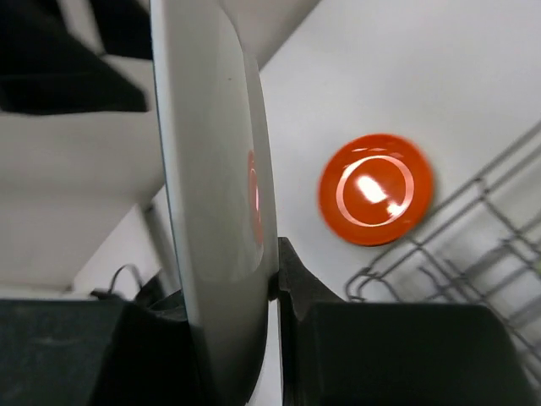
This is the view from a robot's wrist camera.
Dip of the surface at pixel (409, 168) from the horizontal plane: 16 degrees
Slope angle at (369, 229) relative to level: 17 degrees
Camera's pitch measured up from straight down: 39 degrees
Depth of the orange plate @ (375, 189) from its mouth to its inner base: 1.3 cm
